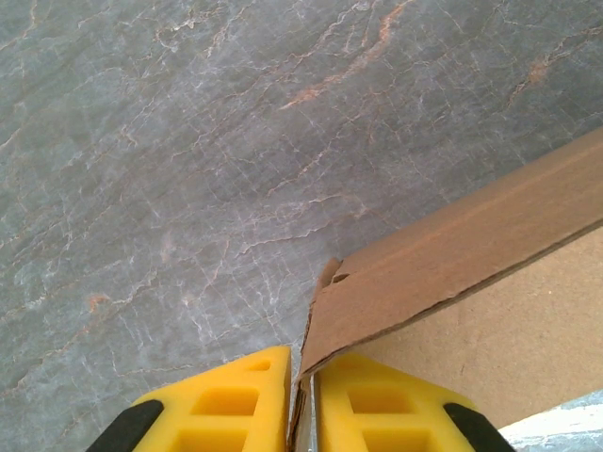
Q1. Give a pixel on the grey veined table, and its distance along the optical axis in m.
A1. column 188, row 141, 0.303 meters

